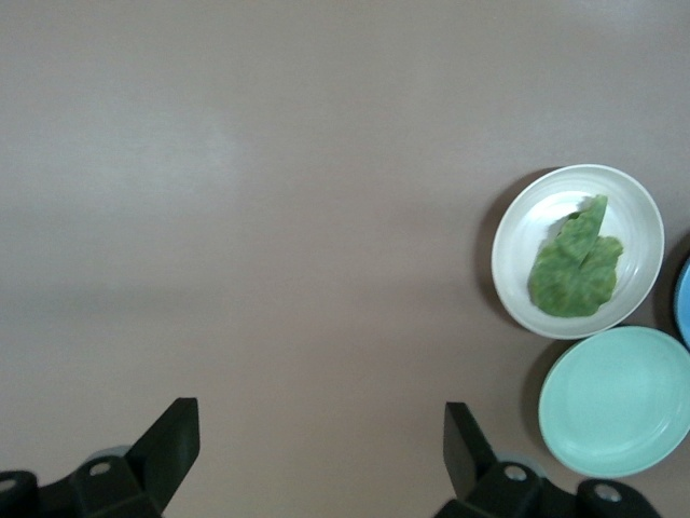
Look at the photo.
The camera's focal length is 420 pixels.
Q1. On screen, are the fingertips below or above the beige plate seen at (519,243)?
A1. below

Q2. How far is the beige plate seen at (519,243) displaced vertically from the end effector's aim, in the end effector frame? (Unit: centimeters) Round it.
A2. 6 cm up

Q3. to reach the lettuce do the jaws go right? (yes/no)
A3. yes

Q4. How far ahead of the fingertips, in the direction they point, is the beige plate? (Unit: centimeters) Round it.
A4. 32 cm

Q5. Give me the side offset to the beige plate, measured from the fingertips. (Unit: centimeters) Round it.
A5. 21 cm right

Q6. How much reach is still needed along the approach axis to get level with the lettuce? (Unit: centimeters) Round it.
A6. 32 cm

